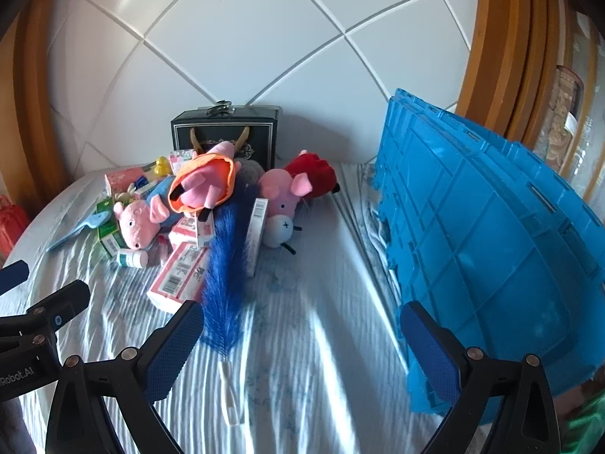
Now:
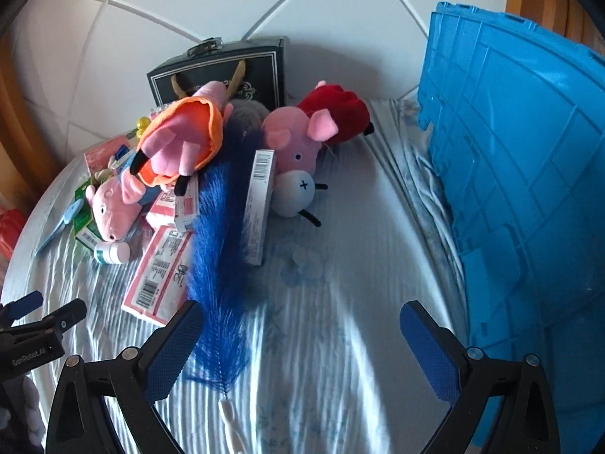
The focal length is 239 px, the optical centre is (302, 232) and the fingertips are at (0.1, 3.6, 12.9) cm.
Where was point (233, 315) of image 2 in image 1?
[234, 304]
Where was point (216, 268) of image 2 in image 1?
[226, 272]
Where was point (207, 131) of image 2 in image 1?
[226, 180]
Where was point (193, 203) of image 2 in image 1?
[210, 228]
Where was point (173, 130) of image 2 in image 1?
[204, 175]
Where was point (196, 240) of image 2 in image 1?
[211, 253]
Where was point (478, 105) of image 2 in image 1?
[402, 172]
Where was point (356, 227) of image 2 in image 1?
[320, 257]
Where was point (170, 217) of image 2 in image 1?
[189, 236]
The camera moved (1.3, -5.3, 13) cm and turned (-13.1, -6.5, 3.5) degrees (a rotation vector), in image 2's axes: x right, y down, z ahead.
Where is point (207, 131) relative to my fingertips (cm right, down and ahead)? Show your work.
Same point in image 1: (226, 180)
Lens distortion: too large to triangulate
Depth ~ 23.6 cm
Right of the camera ~ -10.6 cm
Down from the camera ~ -11.3 cm
Offset = (right, down, depth) - fingertips = (-10.6, -11.3, 23.6) - (0.1, 3.6, 12.9) = (-10.7, -14.9, 10.7) cm
Is that point where the fingertips would close? no
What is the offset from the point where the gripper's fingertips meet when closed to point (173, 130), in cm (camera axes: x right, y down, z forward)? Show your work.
Same point in image 1: (204, 175)
Lens distortion: too large to triangulate
Depth ~ 21.5 cm
Right of the camera ~ -14.1 cm
Down from the camera ~ -11.1 cm
Offset = (right, down, depth) - fingertips = (-14.1, -11.1, 21.5) - (0.1, 3.6, 12.9) = (-14.2, -14.7, 8.6) cm
Is that point where the fingertips would close? no
